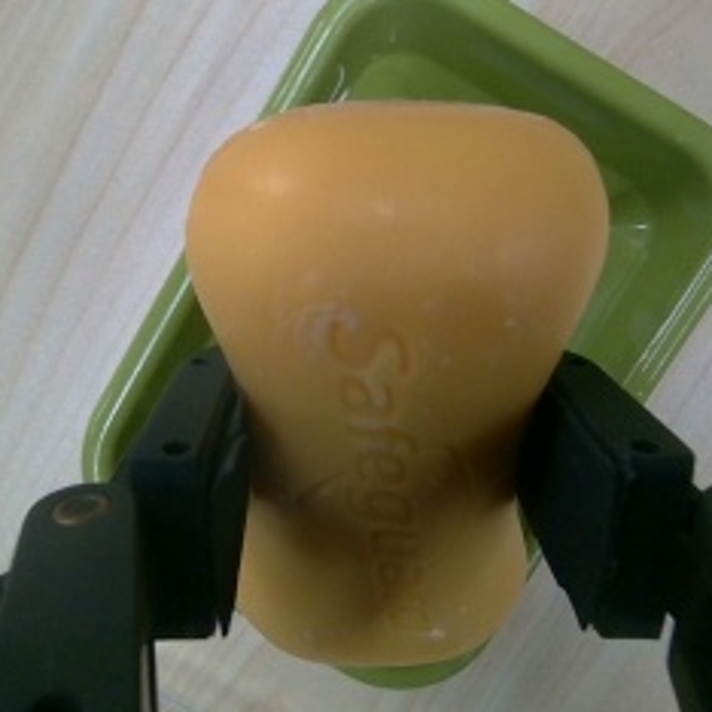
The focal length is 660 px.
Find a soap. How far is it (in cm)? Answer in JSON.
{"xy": [397, 223], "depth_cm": 6.9}
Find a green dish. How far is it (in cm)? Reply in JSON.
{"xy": [445, 44], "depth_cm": 13.5}
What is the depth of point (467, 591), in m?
0.091
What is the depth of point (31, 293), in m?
0.165
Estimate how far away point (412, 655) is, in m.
0.093
